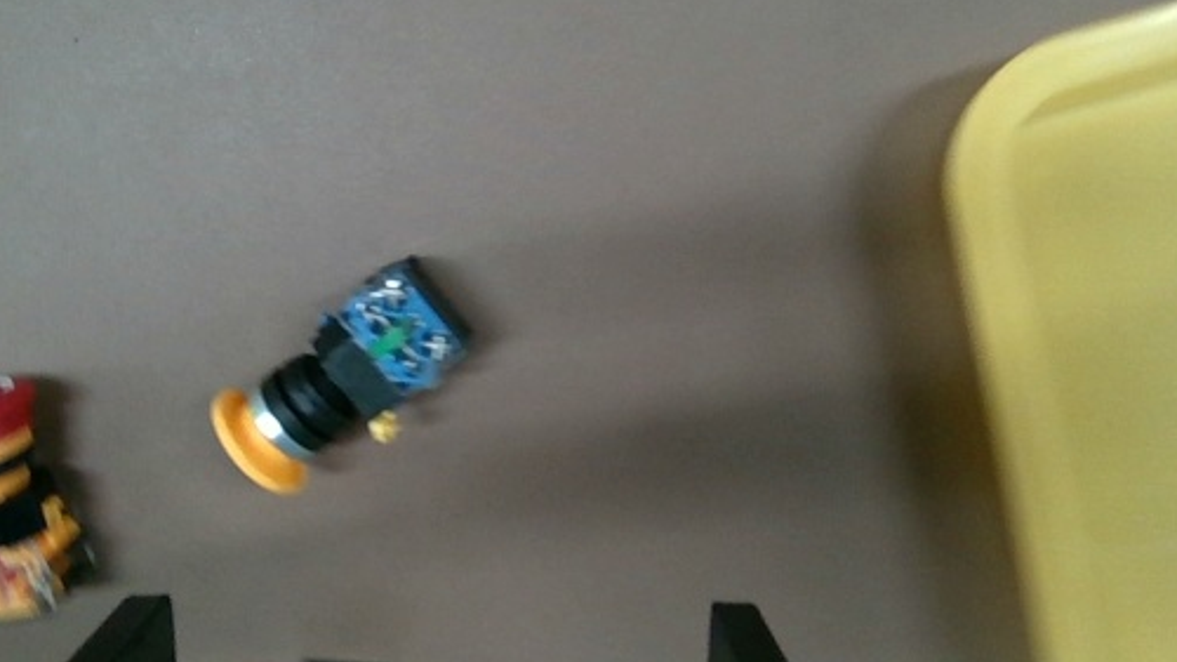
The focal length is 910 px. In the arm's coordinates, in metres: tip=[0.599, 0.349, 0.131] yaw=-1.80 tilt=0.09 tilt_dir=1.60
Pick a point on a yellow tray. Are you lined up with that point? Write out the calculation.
Yellow tray: pixel (1105, 156)
Spot straight below the gripper: (512, 413)
Error right in the image ≈ 0.180 m
Error up in the image ≈ 0.081 m
Image right, in the arm's axes = (cos(yaw), sin(yaw)) = (cos(-1.80), sin(-1.80)) = (-0.227, -0.974)
Image up, in the arm's axes = (-sin(yaw), cos(yaw)) = (0.974, -0.227)
Move = error right × image right + error up × image up = 0.180 × (-0.227, -0.974) + 0.081 × (0.974, -0.227) = (0.038, -0.194) m
Target = tip + move = (0.599, 0.349) + (0.038, -0.194) = (0.637, 0.155) m
Distance to move = √(0.038² + (-0.194)²) = 0.198 m
Lined up (within 0.02 m)? 0.198 ≥ 0.02, so no
